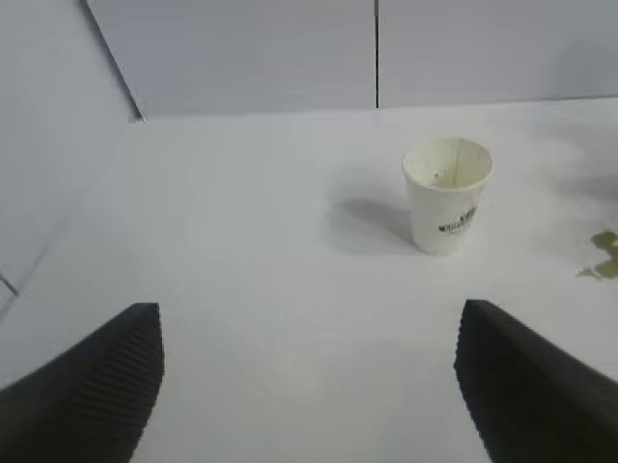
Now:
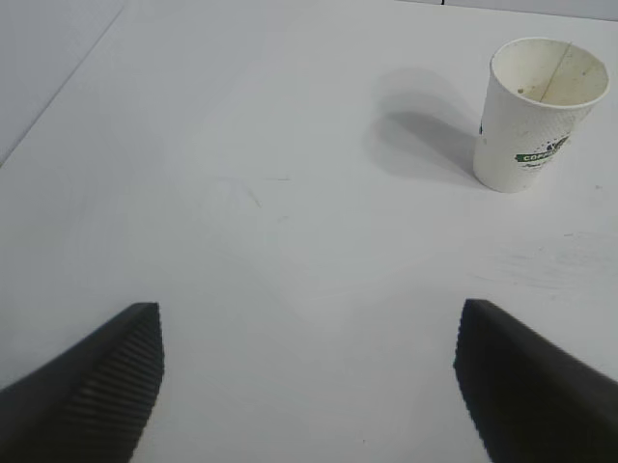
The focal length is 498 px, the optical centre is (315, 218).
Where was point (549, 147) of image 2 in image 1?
[462, 218]
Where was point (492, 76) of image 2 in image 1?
[404, 173]
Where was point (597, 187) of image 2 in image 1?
[514, 243]
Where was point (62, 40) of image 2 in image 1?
[60, 181]
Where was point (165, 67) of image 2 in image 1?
[148, 189]
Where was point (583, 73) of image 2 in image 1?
[477, 158]
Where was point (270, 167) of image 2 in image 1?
[244, 262]
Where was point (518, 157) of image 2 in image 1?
[440, 228]
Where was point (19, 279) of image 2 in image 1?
hidden
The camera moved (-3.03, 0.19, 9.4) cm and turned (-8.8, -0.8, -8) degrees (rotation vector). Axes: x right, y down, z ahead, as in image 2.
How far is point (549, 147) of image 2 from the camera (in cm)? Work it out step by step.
In image 1: (462, 218)
Lens distortion: small
Corrected for the turn = (462, 218) rotated by (8.8, 0.8, 8) degrees = (475, 162)
Disparity in x = 475 - 549 = -74 px
Pixels from centre = 475 - 315 = 160 px
Depth = (focal length * move right - pixels from centre * move ahead) / disparity = (498 * (-3.03) - 160 * 9.4) / (-74) = (-1508.94 - 1504) / (-74) = -3012.94 / (-74) = 40.7 cm
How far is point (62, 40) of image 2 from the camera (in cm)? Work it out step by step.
In image 1: (60, 181)
Lens distortion: small
Corrected for the turn = (60, 181) rotated by (8.8, 0.8, 8) degrees = (75, 67)
Disparity in y = 67 - 40 = 27 px
Pixels from centre = 67 - 218 = -151 px
Depth = (focal length * move down - pixels from centre * move ahead) / disparity = (498 * 0.19 - (-151) * 9.4) / 27 = (94.62 - (-1419.4)) / 27 = 1514.02 / 27 = 56.1 cm
